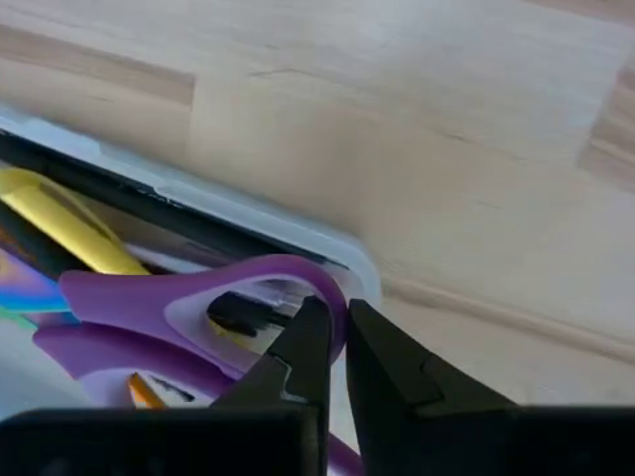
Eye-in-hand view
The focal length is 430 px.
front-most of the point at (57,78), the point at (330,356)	The point at (330,356).
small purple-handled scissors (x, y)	(168,311)
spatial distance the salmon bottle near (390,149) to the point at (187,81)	Salmon bottle not visible.
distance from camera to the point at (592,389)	6.2 in.
